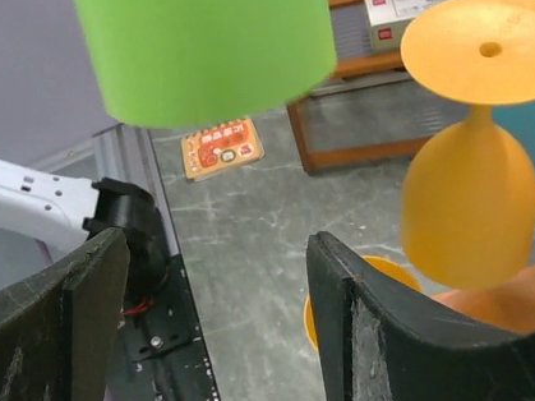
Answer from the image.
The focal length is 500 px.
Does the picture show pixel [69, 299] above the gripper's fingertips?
No.
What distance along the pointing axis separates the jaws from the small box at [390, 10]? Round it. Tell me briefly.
14 in or so.
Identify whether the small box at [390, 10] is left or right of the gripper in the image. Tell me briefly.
From what I can see, right.
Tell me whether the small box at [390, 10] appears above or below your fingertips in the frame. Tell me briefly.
The small box at [390, 10] appears above the fingertips in the frame.
